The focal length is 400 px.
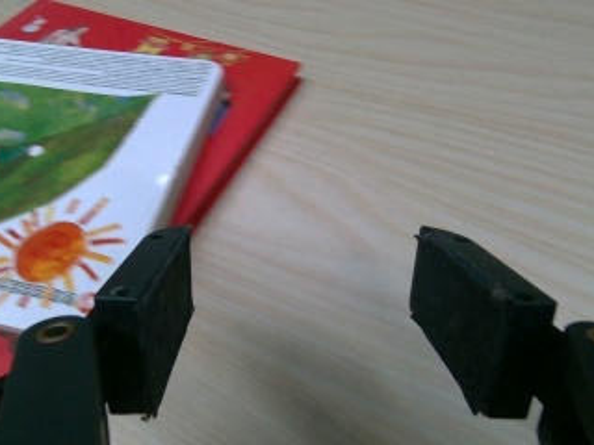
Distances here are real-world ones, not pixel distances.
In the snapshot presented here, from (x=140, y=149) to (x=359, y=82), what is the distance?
11.1 centimetres

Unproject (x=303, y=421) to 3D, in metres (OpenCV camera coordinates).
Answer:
(0.002, 0.058, 0.118)

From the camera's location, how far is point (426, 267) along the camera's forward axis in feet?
0.301

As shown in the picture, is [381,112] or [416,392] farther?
[381,112]

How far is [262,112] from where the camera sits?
0.569 ft

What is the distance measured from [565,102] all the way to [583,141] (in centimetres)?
2.4

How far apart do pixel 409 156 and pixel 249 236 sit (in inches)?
2.96

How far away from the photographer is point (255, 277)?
0.470 ft

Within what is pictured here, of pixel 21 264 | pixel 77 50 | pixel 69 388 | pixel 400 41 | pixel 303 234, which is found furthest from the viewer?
pixel 400 41

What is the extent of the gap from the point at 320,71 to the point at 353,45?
0.027m

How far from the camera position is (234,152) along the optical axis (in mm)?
163

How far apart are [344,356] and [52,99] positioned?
0.154m

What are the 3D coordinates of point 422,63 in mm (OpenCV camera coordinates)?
(62, -79, 205)

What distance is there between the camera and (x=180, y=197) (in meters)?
0.149

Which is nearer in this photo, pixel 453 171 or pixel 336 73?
pixel 453 171

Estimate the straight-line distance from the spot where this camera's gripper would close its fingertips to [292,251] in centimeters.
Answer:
3.6

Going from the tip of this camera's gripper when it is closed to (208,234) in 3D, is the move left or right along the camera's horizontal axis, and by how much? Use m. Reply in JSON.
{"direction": "left", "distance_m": 0.033}

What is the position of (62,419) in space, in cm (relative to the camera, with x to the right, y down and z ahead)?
(-2.7, 2.3, 4.4)

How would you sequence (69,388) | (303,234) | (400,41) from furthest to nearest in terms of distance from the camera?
(400,41), (303,234), (69,388)

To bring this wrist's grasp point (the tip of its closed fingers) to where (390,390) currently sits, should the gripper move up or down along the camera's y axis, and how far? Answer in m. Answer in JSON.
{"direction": "down", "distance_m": 0.044}

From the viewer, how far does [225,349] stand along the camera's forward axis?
0.424 ft

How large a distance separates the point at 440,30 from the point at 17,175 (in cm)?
21.3

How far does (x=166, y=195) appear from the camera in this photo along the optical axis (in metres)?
0.136

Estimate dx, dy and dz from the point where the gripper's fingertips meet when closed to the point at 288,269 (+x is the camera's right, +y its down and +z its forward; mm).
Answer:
(-2, 10, 32)

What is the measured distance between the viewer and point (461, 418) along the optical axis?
0.391ft

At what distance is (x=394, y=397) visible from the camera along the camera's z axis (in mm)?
122

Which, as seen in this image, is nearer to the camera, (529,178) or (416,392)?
(416,392)
